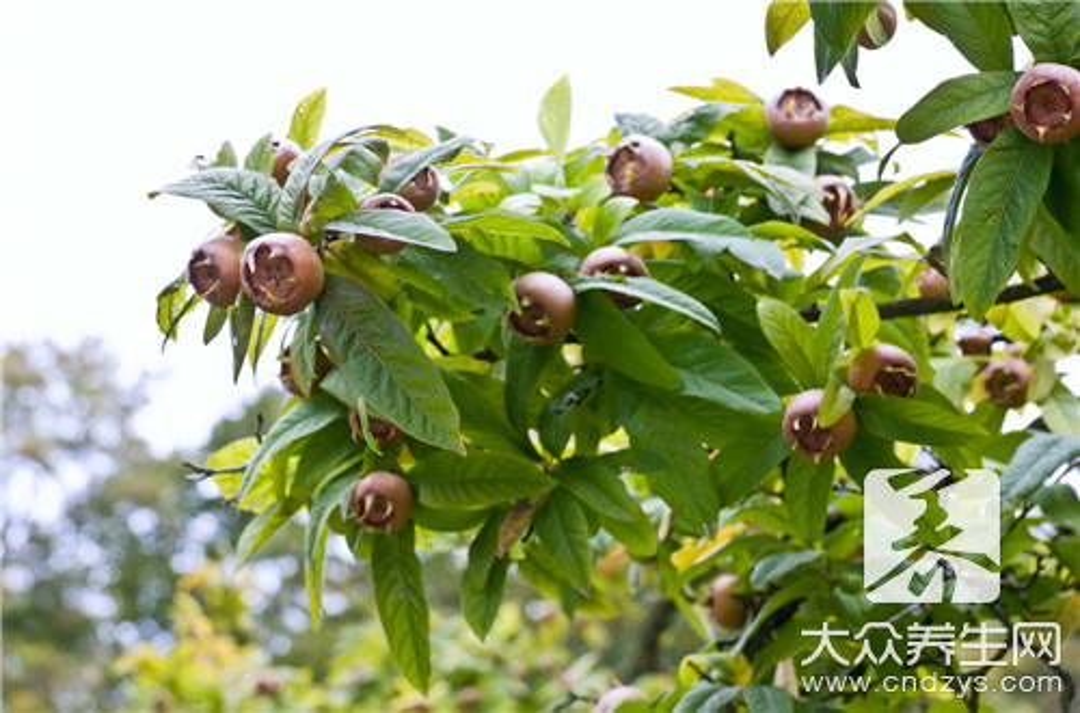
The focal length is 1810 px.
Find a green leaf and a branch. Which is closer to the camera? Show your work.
Green leaf: at (996, 217), depth ≈ 71.2 cm
Branch: at (947, 301), depth ≈ 84.1 cm
Comparison: 71.2 < 84.1
Closer: green leaf
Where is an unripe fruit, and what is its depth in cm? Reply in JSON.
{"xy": [281, 273], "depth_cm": 69.8}
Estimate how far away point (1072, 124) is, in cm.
69.5
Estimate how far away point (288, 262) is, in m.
0.697
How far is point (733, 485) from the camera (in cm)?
79.2
